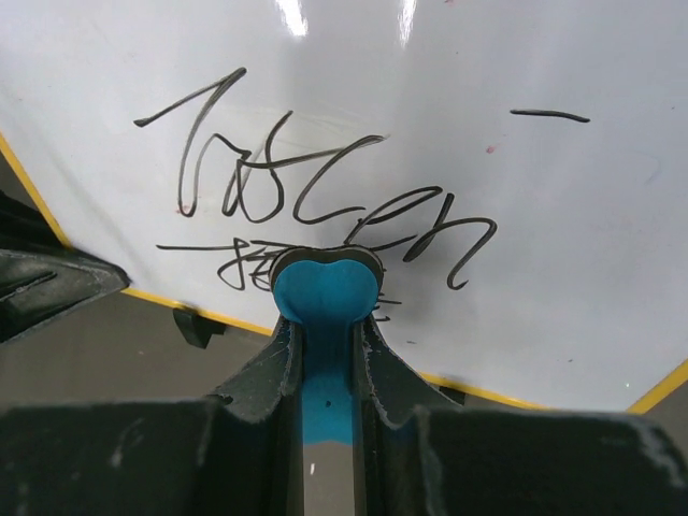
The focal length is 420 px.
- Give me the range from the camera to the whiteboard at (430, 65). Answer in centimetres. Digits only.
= 10.7
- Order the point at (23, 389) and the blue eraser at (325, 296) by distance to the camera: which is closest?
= blue eraser at (325, 296)
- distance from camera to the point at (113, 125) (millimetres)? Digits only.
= 159
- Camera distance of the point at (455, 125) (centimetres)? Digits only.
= 11.6
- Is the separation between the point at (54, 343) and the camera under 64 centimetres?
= Yes
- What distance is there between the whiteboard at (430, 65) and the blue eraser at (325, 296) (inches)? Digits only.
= 2.7
